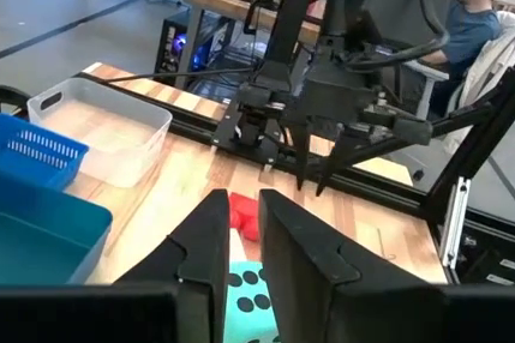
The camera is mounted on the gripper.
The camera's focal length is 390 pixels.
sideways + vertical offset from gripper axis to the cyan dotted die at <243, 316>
1.8 centimetres right, 22.7 centimetres down
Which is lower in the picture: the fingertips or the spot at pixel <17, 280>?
The spot at pixel <17, 280>
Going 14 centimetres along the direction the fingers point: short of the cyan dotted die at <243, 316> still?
Yes
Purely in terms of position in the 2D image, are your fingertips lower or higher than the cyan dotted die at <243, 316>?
Higher
